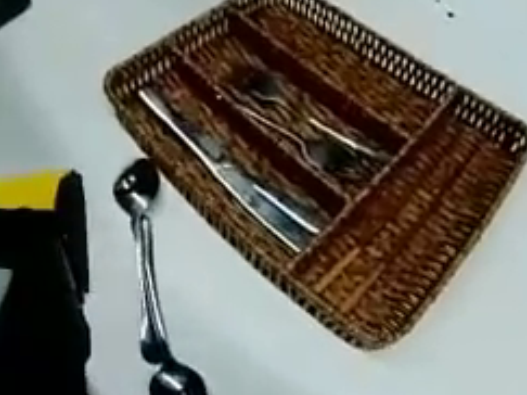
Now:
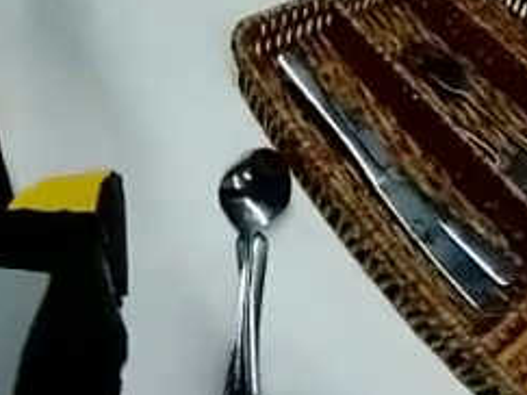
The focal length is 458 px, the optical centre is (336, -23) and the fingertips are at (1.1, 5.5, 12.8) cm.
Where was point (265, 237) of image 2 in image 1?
[147, 217]
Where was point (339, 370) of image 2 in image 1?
[212, 302]
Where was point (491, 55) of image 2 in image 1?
[292, 69]
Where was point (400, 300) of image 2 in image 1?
[240, 248]
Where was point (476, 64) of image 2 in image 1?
[286, 76]
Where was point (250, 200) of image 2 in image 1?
[136, 194]
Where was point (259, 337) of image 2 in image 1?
[156, 287]
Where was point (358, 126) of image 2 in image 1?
[200, 134]
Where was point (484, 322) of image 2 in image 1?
[304, 260]
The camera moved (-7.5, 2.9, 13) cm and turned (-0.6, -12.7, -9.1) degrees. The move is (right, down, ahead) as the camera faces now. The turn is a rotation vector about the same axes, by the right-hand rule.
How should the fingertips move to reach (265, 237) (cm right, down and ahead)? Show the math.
Same point in image 1: (147, 217)
Lens distortion: too large to triangulate
Depth by eye: about 24.5 cm
Right of the camera: about -4.4 cm
Down from the camera: about 15.9 cm
From the fingertips = (right, down, depth) - fingertips = (-4.4, 15.9, 24.5) - (1.1, 5.5, 12.8) = (-5.5, 10.4, 11.7) cm
Would the fingertips close on that exact spot? no
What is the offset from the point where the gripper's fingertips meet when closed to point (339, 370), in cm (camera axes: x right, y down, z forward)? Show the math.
Same point in image 1: (212, 302)
Lens distortion: too large to triangulate
Depth by eye: about 18.2 cm
Right of the camera: about 0.2 cm
Down from the camera: about 21.6 cm
From the fingertips = (right, down, depth) - fingertips = (0.2, 21.6, 18.2) - (1.1, 5.5, 12.8) = (-0.9, 16.1, 5.4) cm
Would the fingertips close on that exact spot? no
